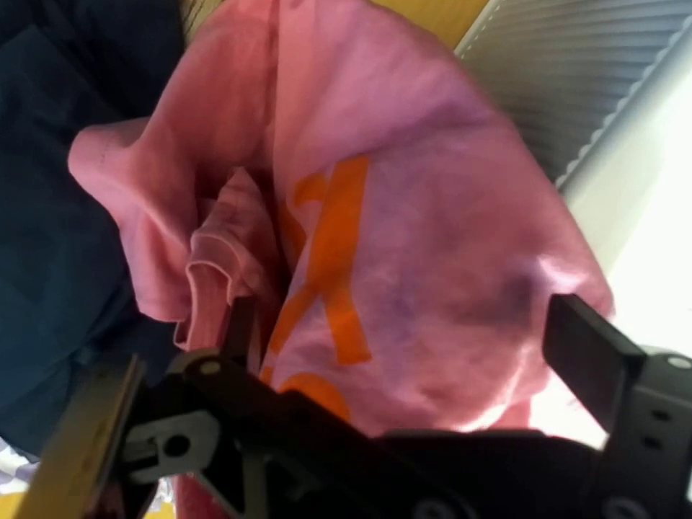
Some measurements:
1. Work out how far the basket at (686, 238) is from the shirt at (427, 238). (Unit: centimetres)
10.2 cm.
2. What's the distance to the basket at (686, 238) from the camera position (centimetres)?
20.5 cm.
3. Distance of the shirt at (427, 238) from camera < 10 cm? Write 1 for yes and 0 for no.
0
